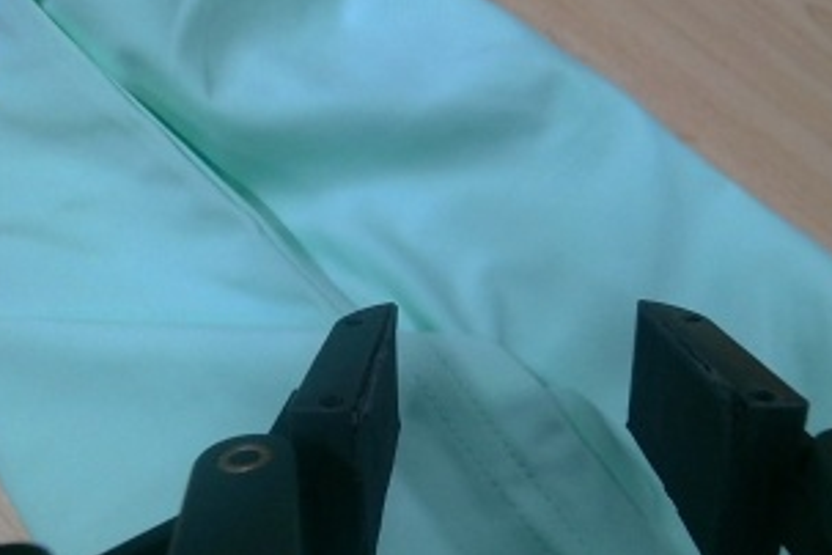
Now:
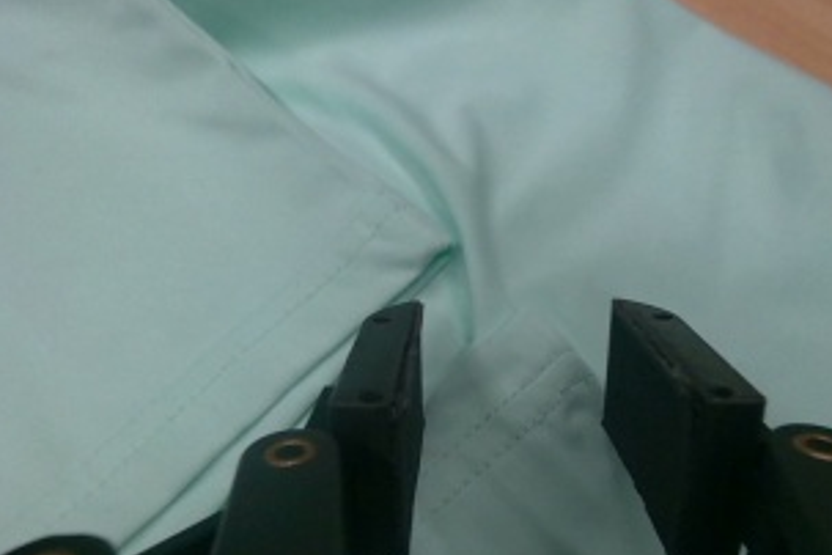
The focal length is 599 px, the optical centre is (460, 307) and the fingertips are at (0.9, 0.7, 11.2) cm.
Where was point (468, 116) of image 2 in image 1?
[489, 281]
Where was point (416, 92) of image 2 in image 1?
[437, 249]
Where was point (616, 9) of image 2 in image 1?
[643, 162]
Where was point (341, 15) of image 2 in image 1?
[367, 160]
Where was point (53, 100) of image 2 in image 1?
[73, 244]
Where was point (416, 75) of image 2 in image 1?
[437, 231]
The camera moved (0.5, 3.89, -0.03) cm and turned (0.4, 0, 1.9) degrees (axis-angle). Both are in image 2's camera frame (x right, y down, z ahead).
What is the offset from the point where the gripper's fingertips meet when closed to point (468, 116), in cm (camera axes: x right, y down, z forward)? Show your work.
Match in image 1: (489, 281)
Lens distortion: small
Corrected for the turn = (489, 281) rotated by (-0.4, 0, -1.9) degrees = (488, 284)
Parallax in y = 284 − 116 = 168 px
Pixels from centre = 284 − 307 = -23 px
Depth = (focal length × move down − pixels from centre × move ahead) / parallax = (599 × 3.89 − (-23) × (-0.03)) / 168 = (2330.11 − 0.69) / 168 = 2329.42 / 168 = 13.9 cm
Right of the camera = (x − centre x) × depth / focal length = (468 − 460) × 13.9 / 599 = 0.2 cm
Down from the camera = (y − centre y) × depth / focal length = (116 − 307) × 13.9 / 599 = -4.4 cm
From the fingertips = (right, down, depth) − fingertips = (0.2, -4.4, 13.9) − (0.9, 0.7, 11.2) = (-0.7, -5.1, 2.7) cm
If I closed now, would that point be between the fingertips? no
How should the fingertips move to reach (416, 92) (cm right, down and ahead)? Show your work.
Match in image 1: (437, 249)
Lens distortion: small
Corrected for the turn = (437, 249) rotated by (-0.4, 0, -1.9) degrees = (435, 254)
Parallax in y = 254 − 92 = 162 px
Pixels from centre = 254 − 307 = -53 px
Depth = (focal length × move down − pixels from centre × move ahead) / parallax = (599 × 3.89 − (-53) × (-0.03)) / 162 = (2330.11 − 1.59) / 162 = 2328.52 / 162 = 14.4 cm
Right of the camera = (x − centre x) × depth / focal length = (416 − 460) × 14.4 / 599 = -1.1 cm
Down from the camera = (y − centre y) × depth / focal length = (92 − 307) × 14.4 / 599 = -5.2 cm
From the fingertips = (right, down, depth) − fingertips = (-1.1, -5.2, 14.4) − (0.9, 0.7, 11.2) = (-2.0, -5.9, 3.2) cm
If I closed now, would that point be between the fingertips? no
